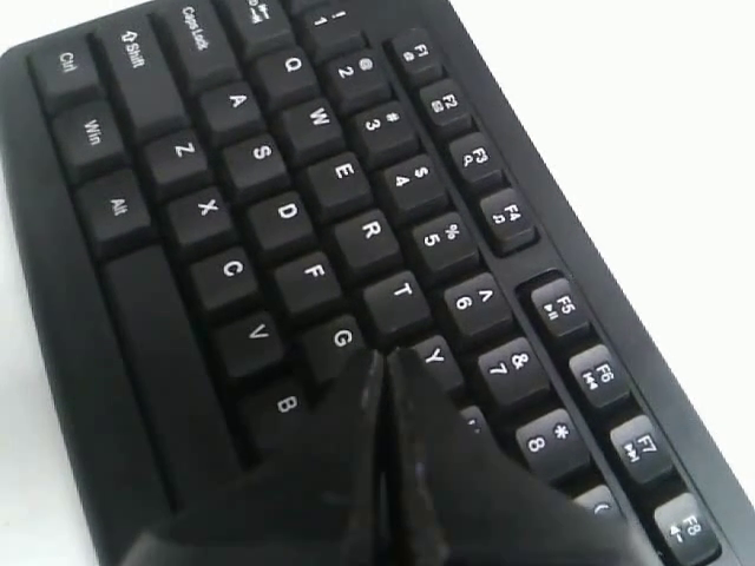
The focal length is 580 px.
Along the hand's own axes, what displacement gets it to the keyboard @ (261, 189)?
left 0.033 m, up 0.036 m, forward 0.056 m
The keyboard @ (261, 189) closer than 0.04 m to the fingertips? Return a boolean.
false
